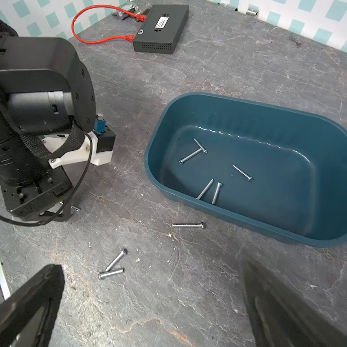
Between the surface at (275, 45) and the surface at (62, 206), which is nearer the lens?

the surface at (62, 206)

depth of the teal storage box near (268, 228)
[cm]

21.9 cm

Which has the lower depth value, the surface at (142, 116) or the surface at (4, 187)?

the surface at (4, 187)

